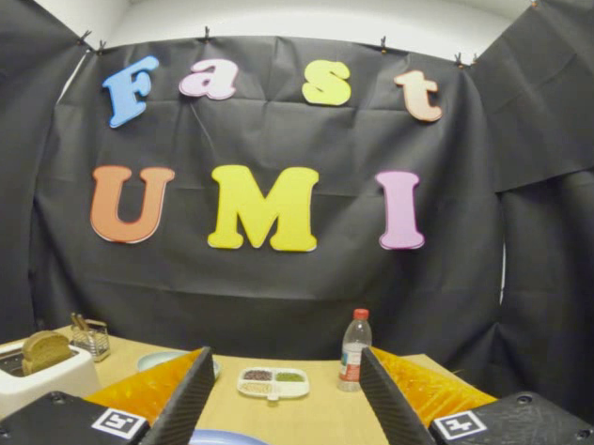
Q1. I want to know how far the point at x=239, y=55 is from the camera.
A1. I'd estimate 1090 millimetres.

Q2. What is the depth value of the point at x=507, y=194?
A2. Roughly 951 millimetres.

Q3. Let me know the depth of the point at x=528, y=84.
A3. 743 millimetres, roughly.

